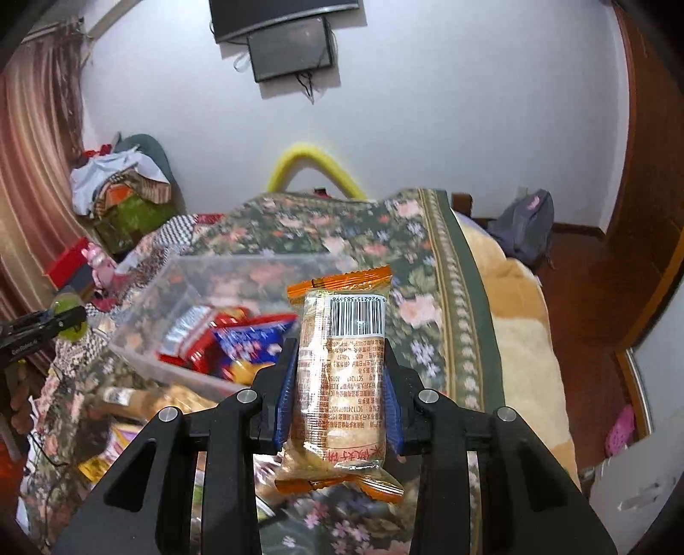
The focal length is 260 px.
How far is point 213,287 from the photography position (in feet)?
1.134

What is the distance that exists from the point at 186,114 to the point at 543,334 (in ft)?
5.902

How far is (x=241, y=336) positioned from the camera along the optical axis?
23.9 centimetres

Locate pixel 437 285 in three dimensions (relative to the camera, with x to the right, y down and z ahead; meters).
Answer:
(0.135, 0.003, 0.327)

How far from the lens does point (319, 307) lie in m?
0.111

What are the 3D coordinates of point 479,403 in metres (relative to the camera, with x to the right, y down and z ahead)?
(0.132, 0.109, 0.196)

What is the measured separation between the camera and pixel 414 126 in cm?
111.7

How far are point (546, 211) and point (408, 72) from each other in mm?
967

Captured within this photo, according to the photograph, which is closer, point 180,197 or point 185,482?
point 185,482

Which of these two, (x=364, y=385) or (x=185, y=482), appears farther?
(x=364, y=385)

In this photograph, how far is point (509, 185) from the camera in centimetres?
121.3

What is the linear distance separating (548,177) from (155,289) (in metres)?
1.845

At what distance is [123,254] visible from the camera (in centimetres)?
130.0

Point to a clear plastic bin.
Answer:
(141,342)

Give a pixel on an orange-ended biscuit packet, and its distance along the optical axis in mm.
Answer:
(342, 376), 96 mm

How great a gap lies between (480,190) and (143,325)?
1586mm

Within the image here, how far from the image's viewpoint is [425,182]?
4.303ft

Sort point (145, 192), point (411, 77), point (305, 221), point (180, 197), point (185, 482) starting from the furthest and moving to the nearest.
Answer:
point (180, 197) → point (145, 192) → point (411, 77) → point (305, 221) → point (185, 482)

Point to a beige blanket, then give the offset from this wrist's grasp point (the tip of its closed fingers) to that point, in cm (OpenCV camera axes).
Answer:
[517,325], offset (21.7, 1.3, 12.7)

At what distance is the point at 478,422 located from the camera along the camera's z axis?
6.3cm
